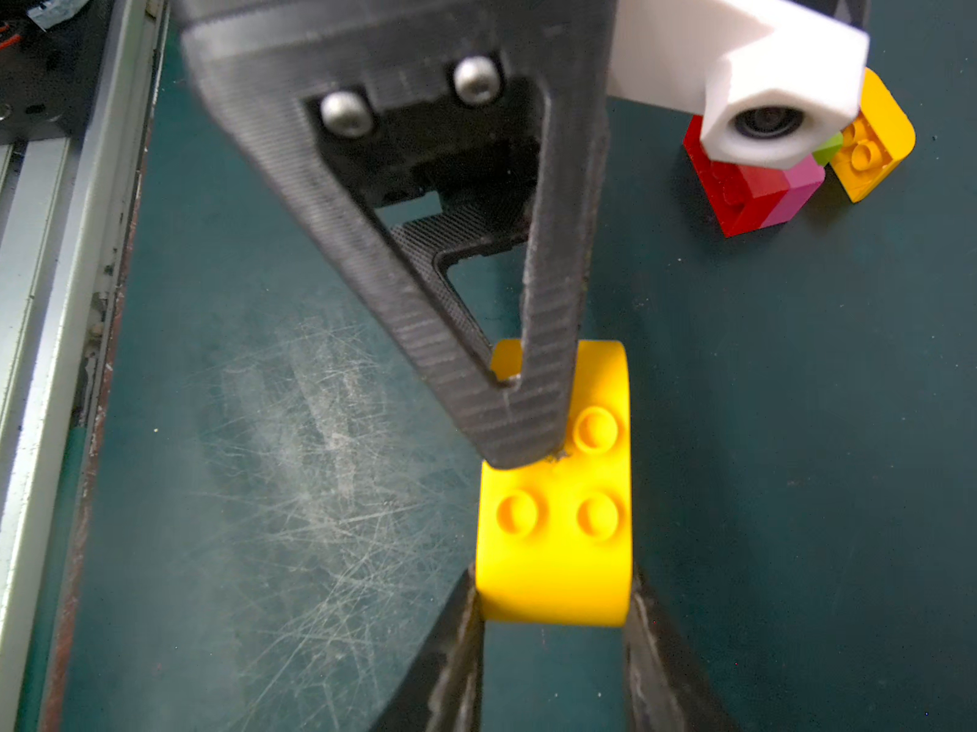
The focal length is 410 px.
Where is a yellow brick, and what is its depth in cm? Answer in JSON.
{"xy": [555, 507], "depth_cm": 8.8}
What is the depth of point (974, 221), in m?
0.240
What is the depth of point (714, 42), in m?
0.085
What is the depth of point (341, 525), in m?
0.179
